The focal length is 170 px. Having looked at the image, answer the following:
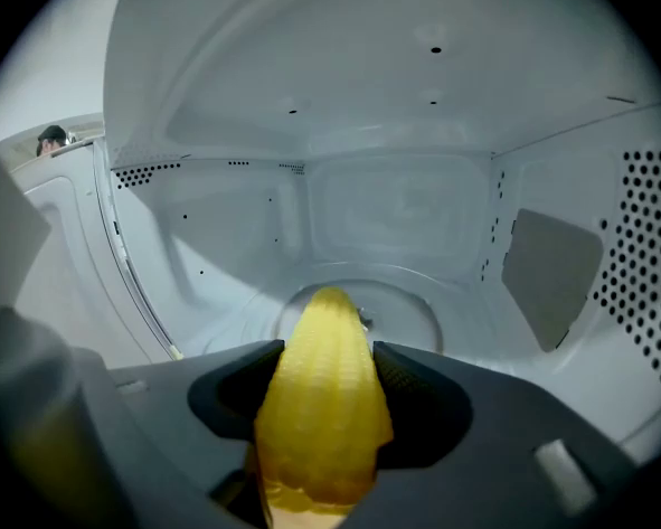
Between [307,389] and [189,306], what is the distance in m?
0.166

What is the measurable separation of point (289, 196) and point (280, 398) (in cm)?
27.1

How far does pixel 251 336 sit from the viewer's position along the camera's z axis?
0.158 metres

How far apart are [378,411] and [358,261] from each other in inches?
9.06

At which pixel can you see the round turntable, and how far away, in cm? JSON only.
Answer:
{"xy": [409, 306], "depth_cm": 18.0}

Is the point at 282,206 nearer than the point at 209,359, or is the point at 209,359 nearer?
the point at 209,359

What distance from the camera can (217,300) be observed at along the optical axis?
0.180 m

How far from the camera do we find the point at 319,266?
0.281 meters

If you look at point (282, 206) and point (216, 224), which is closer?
point (216, 224)

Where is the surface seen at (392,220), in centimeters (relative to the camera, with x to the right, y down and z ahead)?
(9.2, -6.5, 24.0)

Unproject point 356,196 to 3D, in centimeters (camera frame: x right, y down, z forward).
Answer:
(4.0, -10.7, 25.2)

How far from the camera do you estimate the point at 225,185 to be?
171mm

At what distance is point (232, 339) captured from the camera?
15.2cm

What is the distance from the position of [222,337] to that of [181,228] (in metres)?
0.124

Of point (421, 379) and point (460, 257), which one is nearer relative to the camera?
point (421, 379)

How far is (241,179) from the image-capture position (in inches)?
7.34

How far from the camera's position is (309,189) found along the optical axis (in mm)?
280

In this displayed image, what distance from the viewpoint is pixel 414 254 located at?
235mm
